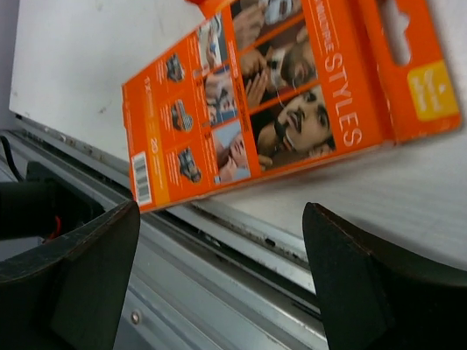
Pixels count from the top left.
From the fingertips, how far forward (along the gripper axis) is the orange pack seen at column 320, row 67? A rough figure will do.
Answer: Around 0.04 meters to go.
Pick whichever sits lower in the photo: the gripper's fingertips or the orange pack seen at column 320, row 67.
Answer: In the photo, the gripper's fingertips appear lower than the orange pack seen at column 320, row 67.
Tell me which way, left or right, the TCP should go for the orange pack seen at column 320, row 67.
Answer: Right, judging by the image.
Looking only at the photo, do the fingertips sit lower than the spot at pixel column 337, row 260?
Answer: No.
